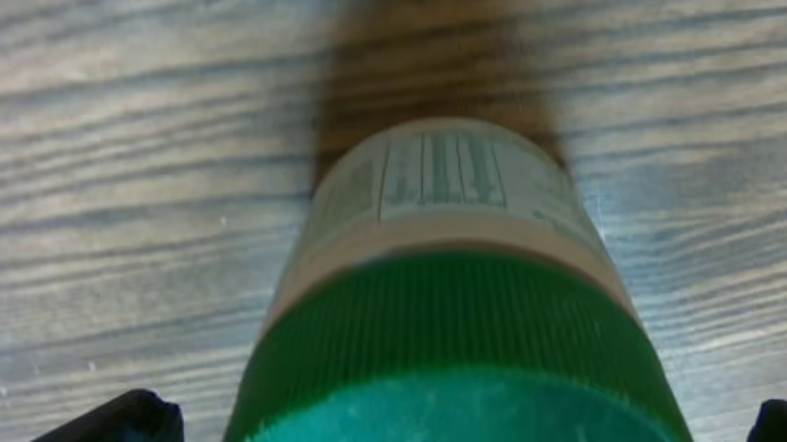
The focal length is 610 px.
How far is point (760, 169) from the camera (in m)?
0.15
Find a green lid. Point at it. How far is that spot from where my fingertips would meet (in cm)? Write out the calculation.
Where the fingertips would meet: at (452, 426), depth ~ 9.5 cm
Green lid: at (459, 416), depth ~ 6.6 cm
Ahead = object depth - fingertip depth = 6.6 - 9.5 = -2.9 cm
Right of the fingertips ~ 0.1 cm
Down from the fingertips ~ -1.1 cm
Total distance = sqrt(ahead**2 + right**2 + down**2) = sqrt((-2.9)**2 + 0.1**2 + (-1.1)**2) = 3.1 cm
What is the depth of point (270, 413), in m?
0.07
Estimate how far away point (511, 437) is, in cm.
6.7
